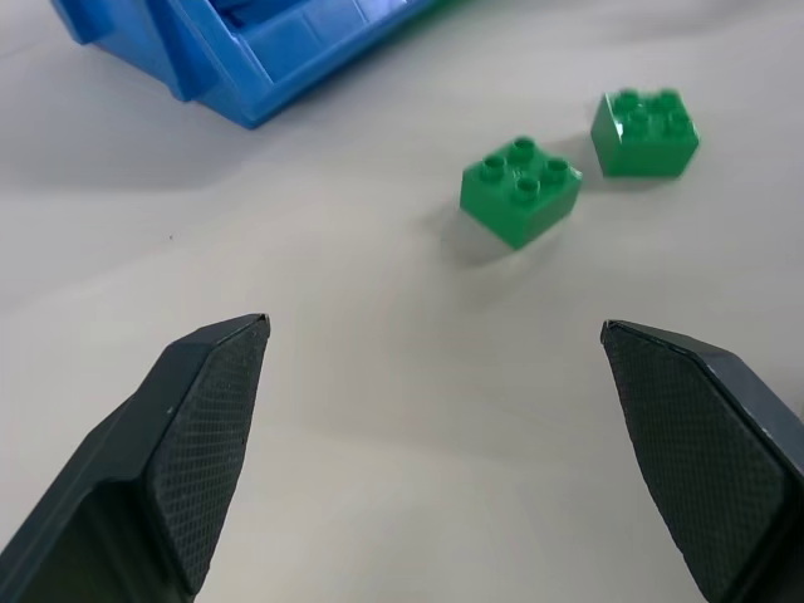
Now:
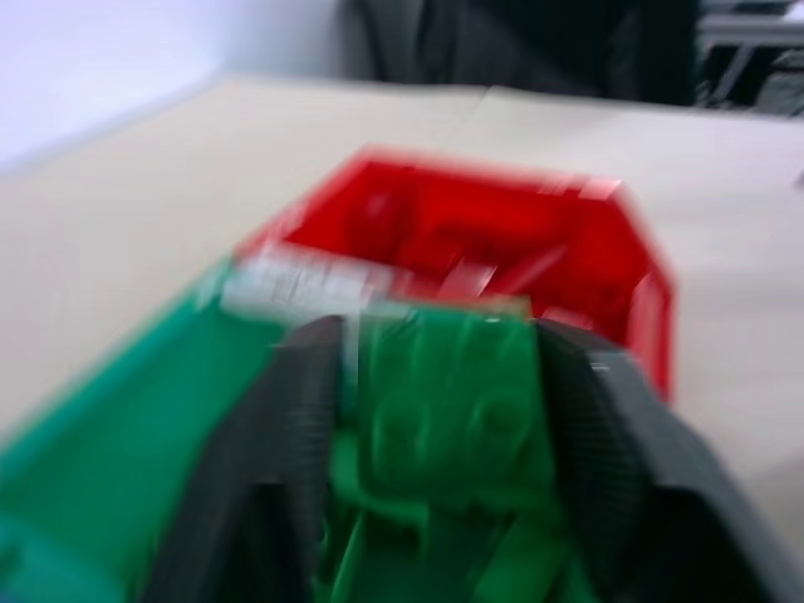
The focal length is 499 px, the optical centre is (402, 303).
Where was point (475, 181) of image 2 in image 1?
out of view
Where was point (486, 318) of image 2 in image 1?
moved
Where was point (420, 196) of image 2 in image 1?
out of view
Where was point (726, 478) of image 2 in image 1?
on the gripper
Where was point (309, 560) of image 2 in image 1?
on the gripper
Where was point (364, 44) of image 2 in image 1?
out of view
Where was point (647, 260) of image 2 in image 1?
out of view
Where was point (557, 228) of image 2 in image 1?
out of view
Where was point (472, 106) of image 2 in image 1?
out of view
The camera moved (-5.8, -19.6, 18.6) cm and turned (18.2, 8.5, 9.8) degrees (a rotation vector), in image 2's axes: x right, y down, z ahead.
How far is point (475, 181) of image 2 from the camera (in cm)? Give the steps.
In image 1: out of view, so can't triangulate
Estimated depth ~ 27.1 cm
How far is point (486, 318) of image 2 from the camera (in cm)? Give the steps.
In image 1: it moved, so can't triangulate
Estimated depth ~ 8.8 cm
